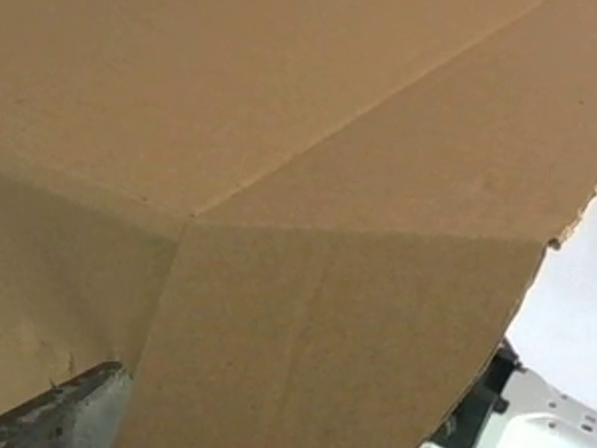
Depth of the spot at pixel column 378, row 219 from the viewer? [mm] 127 millimeters
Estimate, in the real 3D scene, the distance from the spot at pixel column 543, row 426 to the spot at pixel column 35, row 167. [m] 0.533 meters
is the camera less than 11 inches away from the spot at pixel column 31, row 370 Yes
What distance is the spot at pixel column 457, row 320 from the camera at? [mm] 112 millimeters
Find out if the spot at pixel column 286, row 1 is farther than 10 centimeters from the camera Yes
